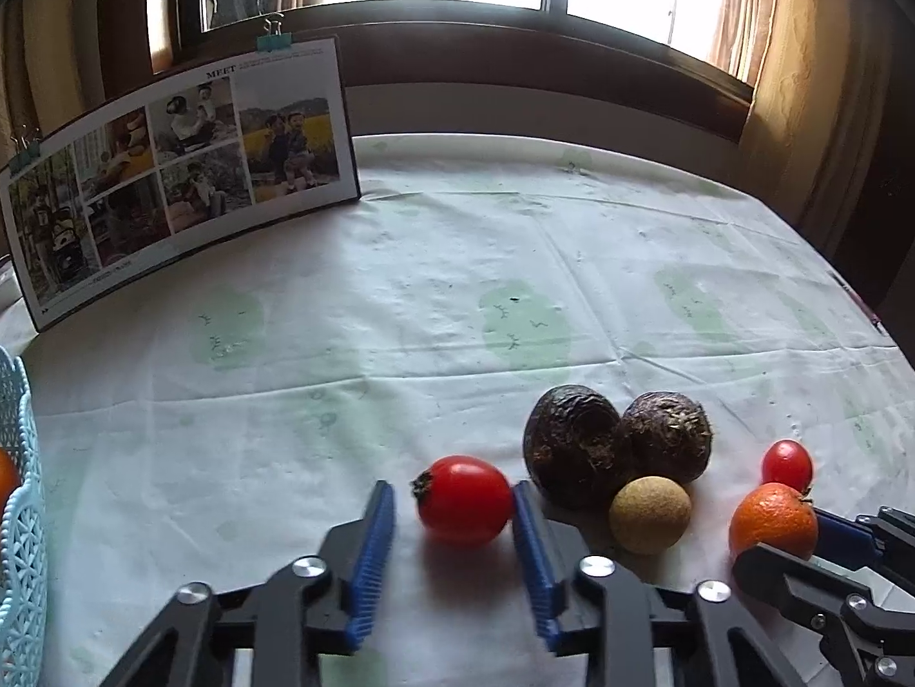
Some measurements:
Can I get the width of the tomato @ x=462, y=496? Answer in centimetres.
2.8
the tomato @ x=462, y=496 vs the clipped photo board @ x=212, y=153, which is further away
clipped photo board
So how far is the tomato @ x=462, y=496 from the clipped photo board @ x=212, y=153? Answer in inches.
11.0
